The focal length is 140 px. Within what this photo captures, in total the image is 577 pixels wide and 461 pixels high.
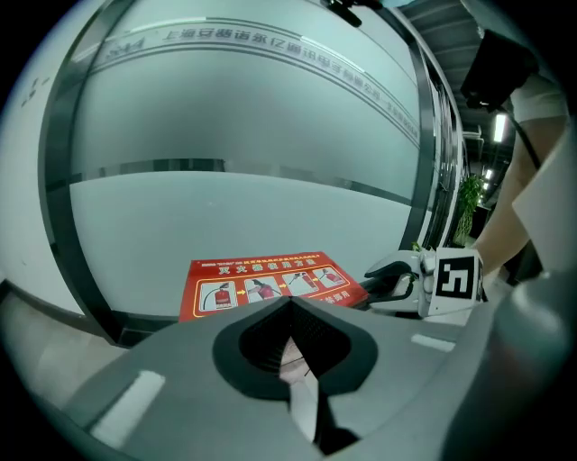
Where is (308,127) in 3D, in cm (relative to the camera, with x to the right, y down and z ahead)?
(7.2, -36.9, 41.6)

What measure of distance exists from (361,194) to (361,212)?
0.290 feet

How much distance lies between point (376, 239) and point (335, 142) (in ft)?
2.08

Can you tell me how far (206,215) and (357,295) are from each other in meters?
0.48

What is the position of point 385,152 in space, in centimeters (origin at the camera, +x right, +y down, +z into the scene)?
(52.3, -42.1, 58.6)

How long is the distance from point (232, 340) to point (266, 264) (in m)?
0.27

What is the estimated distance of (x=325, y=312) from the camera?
7.5 cm

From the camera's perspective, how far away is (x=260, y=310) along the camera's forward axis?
81mm

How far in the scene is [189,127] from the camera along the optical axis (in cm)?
29.0

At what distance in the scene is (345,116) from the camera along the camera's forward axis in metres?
0.45

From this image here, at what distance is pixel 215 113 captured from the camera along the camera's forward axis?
0.993 ft

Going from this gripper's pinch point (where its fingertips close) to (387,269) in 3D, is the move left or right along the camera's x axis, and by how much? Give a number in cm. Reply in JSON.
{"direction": "right", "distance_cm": 18.0}

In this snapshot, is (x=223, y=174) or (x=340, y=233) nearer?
(x=223, y=174)

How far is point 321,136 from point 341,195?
10.16 inches

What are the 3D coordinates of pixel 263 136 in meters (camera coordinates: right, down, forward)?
(-0.079, -0.300, 0.380)

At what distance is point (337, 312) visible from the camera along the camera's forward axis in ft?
0.24

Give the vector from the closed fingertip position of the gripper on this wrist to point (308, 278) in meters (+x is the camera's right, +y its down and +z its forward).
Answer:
(0.037, 0.056, 0.184)

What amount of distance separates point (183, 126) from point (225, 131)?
0.435 feet

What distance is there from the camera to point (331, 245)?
2.105ft

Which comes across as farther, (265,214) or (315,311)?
(265,214)

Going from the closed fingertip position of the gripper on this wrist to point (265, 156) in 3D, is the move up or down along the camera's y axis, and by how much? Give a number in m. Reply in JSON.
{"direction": "up", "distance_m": 0.293}

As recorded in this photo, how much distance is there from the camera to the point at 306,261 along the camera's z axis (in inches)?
14.09

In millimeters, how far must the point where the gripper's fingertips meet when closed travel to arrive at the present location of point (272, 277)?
178

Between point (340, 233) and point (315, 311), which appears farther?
point (340, 233)

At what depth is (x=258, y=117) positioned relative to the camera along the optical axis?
0.35 m

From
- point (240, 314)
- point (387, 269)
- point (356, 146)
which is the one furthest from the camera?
point (356, 146)

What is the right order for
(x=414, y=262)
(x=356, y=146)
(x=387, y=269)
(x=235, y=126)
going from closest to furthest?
(x=414, y=262)
(x=387, y=269)
(x=235, y=126)
(x=356, y=146)
